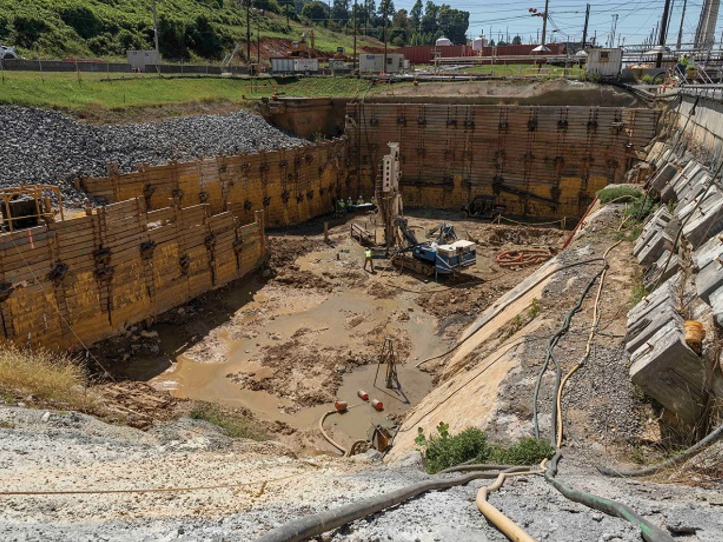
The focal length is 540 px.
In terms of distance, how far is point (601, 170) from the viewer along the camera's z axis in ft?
86.0

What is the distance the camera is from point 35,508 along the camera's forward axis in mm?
4626

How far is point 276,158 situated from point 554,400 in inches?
760

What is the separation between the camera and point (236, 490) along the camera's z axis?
18.4ft

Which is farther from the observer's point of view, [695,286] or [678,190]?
[678,190]

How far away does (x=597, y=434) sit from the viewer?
21.6 feet

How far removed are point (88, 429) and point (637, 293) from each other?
31.5 feet

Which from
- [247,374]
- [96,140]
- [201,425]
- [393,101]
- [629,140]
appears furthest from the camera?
[393,101]

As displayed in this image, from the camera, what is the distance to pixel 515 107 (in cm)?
2764

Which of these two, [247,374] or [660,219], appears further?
[247,374]

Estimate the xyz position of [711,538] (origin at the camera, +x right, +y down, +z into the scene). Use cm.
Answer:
(241, 185, 376)

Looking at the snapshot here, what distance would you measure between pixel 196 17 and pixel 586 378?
188 ft

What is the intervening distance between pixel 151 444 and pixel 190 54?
50418 mm

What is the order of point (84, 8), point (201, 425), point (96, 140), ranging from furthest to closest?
point (84, 8), point (96, 140), point (201, 425)

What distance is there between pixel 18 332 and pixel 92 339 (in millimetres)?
1936

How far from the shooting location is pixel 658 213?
12.4m

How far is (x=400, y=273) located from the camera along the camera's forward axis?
20533mm

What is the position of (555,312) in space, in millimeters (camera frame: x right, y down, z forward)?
(3697, 787, 10333)

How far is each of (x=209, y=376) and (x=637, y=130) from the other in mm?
22100

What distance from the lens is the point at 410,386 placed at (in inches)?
537

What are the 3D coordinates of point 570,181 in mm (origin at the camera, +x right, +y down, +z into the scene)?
(10345, -4441, 26893)

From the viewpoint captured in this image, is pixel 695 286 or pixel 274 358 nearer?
pixel 695 286

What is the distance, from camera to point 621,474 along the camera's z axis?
569 cm
